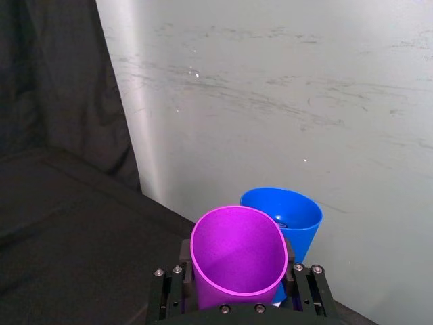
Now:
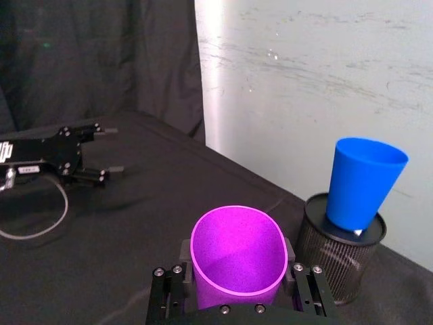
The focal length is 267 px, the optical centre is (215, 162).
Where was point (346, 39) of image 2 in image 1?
[262, 55]
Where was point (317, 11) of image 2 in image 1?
[231, 26]
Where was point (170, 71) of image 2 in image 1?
[83, 97]
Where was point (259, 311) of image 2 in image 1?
on the gripper
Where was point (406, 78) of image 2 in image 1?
[324, 94]
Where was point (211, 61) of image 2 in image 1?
[133, 81]
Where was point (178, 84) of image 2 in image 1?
[96, 111]
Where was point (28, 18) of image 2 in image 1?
out of view
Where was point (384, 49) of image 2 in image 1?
[300, 65]
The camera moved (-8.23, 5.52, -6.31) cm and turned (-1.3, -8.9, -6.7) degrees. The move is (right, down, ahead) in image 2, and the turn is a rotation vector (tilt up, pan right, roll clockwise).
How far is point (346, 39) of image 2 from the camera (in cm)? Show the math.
Match in image 1: (262, 55)
Lens distortion: small
Corrected for the turn = (262, 55) rotated by (1.3, 8.9, 6.7) degrees = (320, 52)
Parallax in x = 320 − 346 = -26 px
Pixels from centre = 320 − 215 = 105 px
Depth = (focal length × move right − pixels from centre × move ahead) ÷ parallax = (267 × (-8.23) − 105 × (-6.31)) ÷ (-26) = (-2197.41 − (-662.55)) ÷ (-26) = -1534.86 ÷ (-26) = 59.0 cm
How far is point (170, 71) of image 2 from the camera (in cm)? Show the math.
Match in image 1: (83, 97)
Lens distortion: small
Corrected for the turn = (83, 97) rotated by (1.3, 8.9, 6.7) degrees = (139, 83)
Parallax in x = 139 − 170 = -31 px
Pixels from centre = 139 − 215 = -76 px
Depth = (focal length × move right − pixels from centre × move ahead) ÷ parallax = (267 × (-8.23) − (-76) × (-6.31)) ÷ (-31) = (-2197.41 − 479.56) ÷ (-31) = -2676.97 ÷ (-31) = 86.4 cm
